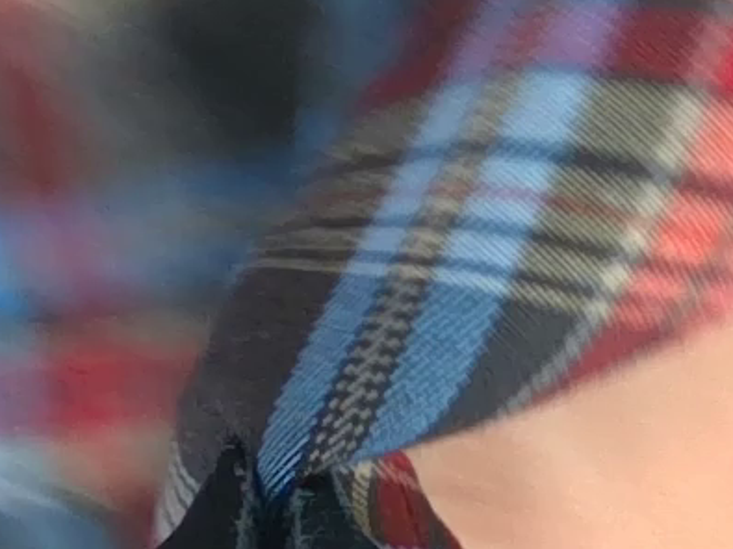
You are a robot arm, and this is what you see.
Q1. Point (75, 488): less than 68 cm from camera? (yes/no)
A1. Yes.

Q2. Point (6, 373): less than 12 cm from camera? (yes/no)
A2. No.

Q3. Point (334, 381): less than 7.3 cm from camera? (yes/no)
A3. No.

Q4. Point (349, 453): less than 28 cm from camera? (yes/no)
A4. Yes.

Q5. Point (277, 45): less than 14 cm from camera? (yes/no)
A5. No.

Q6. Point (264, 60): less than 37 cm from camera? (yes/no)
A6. Yes.

